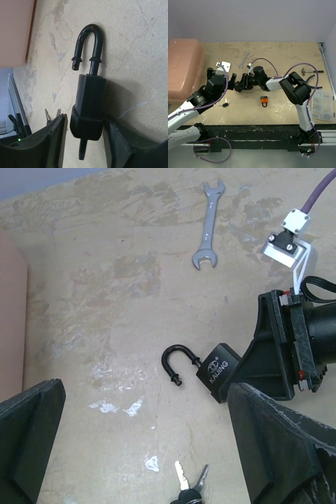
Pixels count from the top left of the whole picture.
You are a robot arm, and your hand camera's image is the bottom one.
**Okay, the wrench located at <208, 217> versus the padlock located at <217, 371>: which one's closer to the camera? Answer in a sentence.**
The padlock sits closer.

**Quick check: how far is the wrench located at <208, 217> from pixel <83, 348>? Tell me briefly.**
About 11.0 in.

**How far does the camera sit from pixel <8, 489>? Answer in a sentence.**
I'd estimate 3.7 in.

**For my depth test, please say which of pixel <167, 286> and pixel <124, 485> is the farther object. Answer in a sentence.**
It would be pixel <167, 286>.

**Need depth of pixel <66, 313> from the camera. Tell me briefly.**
Approximately 17.8 in.

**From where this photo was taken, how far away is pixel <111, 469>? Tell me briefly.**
Approximately 14.1 in.

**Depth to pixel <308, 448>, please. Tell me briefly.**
Roughly 2.9 in from the viewpoint.

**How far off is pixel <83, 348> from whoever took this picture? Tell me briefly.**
16.7 in from the camera.

